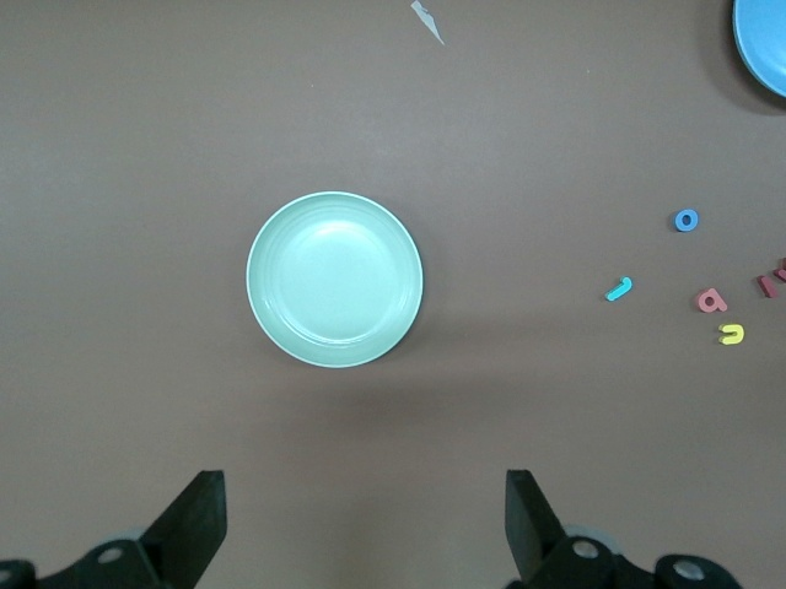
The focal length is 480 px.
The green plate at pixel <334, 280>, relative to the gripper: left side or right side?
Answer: left
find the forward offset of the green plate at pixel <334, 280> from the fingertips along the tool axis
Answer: 38.9 centimetres from the fingertips.
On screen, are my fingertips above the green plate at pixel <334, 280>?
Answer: No.
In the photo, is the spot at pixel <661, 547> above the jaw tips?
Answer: No.
